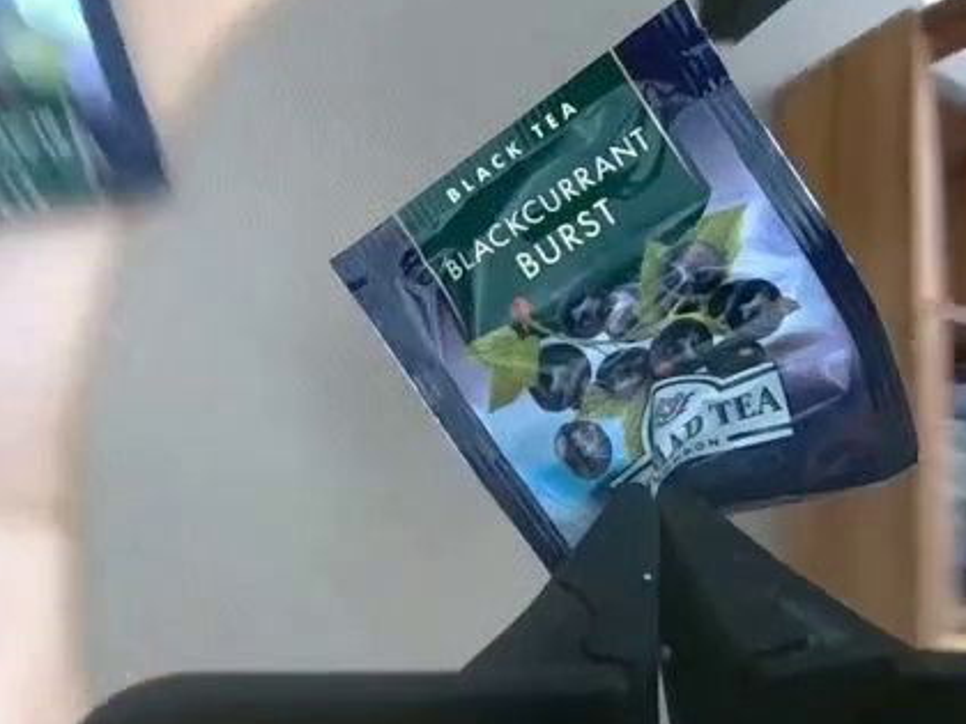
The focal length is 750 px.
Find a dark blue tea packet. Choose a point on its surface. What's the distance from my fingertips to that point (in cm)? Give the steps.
Where the fingertips would meet: pixel (654, 516), depth: about 10.9 cm
Dark blue tea packet: pixel (610, 290), depth: about 11.0 cm
Ahead = object depth - fingertip depth = 11.0 - 10.9 = 0.1 cm
Right of the fingertips: about -0.6 cm
Down from the fingertips: about -3.3 cm
Straight-line distance = sqrt(ahead^2 + right^2 + down^2) = sqrt(0.1^2 + (-0.6)^2 + (-3.3)^2) = 3.4 cm
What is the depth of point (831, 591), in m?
0.203
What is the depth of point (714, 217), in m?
0.108
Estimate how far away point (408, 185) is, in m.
0.172
